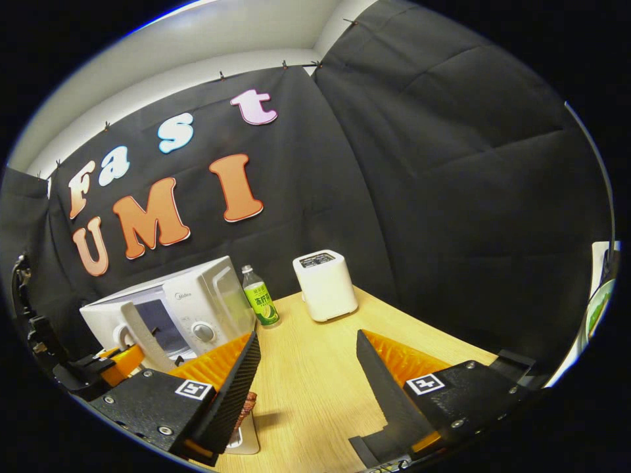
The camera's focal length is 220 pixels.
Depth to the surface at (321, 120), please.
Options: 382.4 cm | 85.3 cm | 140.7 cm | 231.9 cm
85.3 cm
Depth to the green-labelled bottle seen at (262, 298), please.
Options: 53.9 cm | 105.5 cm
53.9 cm
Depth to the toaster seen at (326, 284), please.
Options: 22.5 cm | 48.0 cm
48.0 cm
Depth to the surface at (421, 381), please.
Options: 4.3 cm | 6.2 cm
6.2 cm
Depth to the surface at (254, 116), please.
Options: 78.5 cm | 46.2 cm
78.5 cm
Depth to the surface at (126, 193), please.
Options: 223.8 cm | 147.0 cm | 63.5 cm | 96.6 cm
63.5 cm
